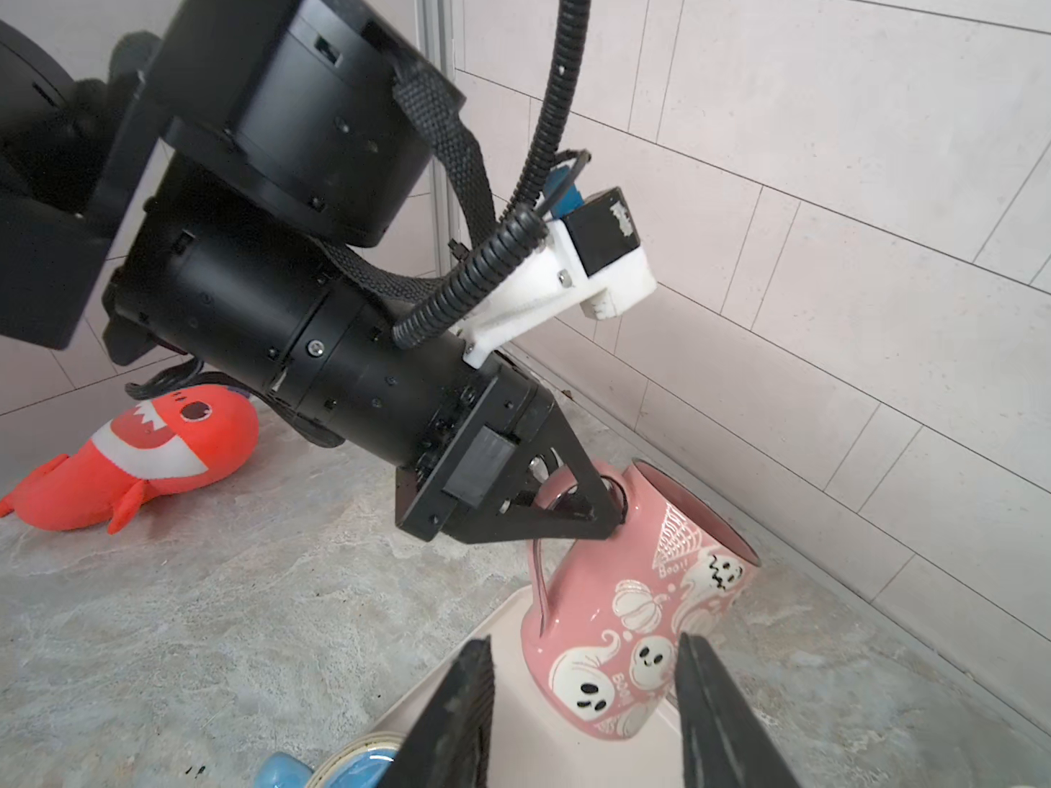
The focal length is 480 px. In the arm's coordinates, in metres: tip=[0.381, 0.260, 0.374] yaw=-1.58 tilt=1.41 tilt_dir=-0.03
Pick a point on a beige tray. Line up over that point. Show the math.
Beige tray: pixel (547, 753)
Going straight down, the gripper lands: below the image
Offset right in the image ≈ 0.011 m
Offset up in the image ≈ 0.103 m
Image right, in the arm's axes = (cos(yaw), sin(yaw)) = (cos(-1.58), sin(-1.58)) = (-0.009, -1.000)
Image up, in the arm's axes = (-sin(yaw), cos(yaw)) = (1.000, -0.009)
Move = offset right × image right + offset up × image up = 0.011 × (-0.009, -1.000) + 0.103 × (1.000, -0.009) = (0.103, -0.012) m
Goal = tip + move = (0.381, 0.260) + (0.103, -0.012) = (0.484, 0.248) m
Distance to move = √(0.103² + (-0.012)²) = 0.104 m
Lined up before moving (within 0.02 m)? 0.104 ≥ 0.02, so no
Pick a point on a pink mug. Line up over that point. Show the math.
Pink mug: pixel (648, 585)
Going straight down, the gripper lands: below the image
Offset right in the image ≈ 0.035 m
Offset up in the image ≈ 0.073 m
Image right, in the arm's axes = (cos(yaw), sin(yaw)) = (cos(-1.58), sin(-1.58)) = (-0.009, -1.000)
Image up, in the arm's axes = (-sin(yaw), cos(yaw)) = (1.000, -0.009)
Move = offset right × image right + offset up × image up = 0.035 × (-0.009, -1.000) + 0.073 × (1.000, -0.009) = (0.073, -0.036) m
Goal = tip + move = (0.381, 0.260) + (0.073, -0.036) = (0.454, 0.224) m
Distance to move = √(0.073² + (-0.036)²) = 0.081 m
Lined up before moving (within 0.02 m)? 0.081 ≥ 0.02, so no
